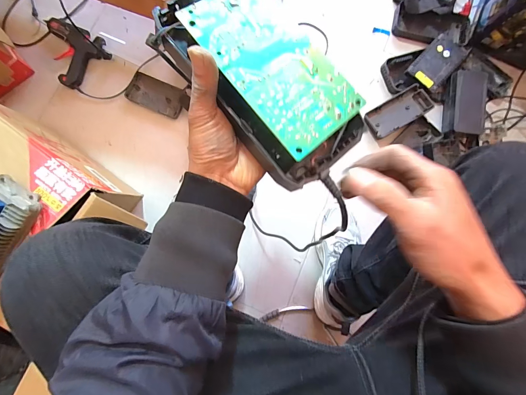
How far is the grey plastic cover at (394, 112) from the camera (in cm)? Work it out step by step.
Edges: (369, 130), (428, 95)
Physical size ~ 19.1 cm
Size in the image = sqrt((428 - 369)**2 + (130 - 95)**2) = 69 px
Focal length ~ 300 px
Distance from the camera = focal length * physical size / size in the image = 300 * 19.1 / 69 = 83.0 cm
